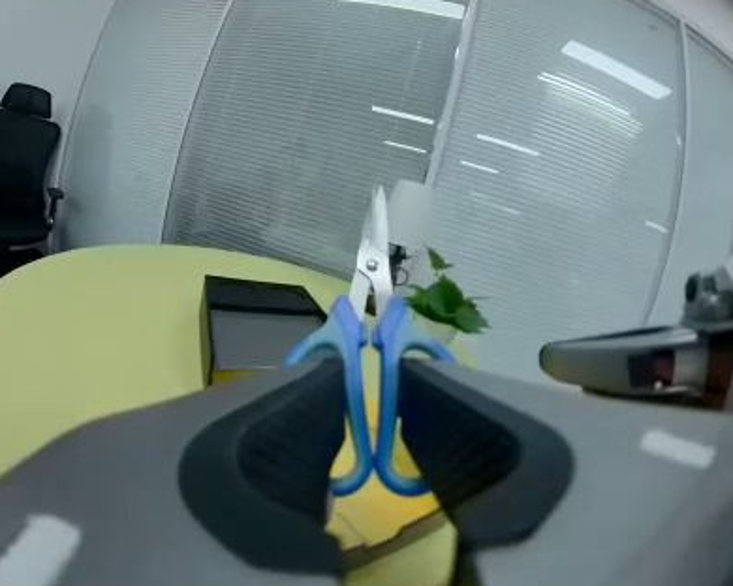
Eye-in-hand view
The distance from the camera to the scissors @ (371, 361) is 0.555 m.
The spot at pixel (608, 77) is at a depth of 0.712 m.
Going straight from the container @ (260, 320) to the scissors @ (371, 361) covers 0.226 m.
The distance from the camera to the spot at pixel (405, 124) comes out to 0.883 m.
The picture puts the container @ (260, 320) at a depth of 0.438 m.
The spot at pixel (515, 250) is at a depth of 0.957 m.
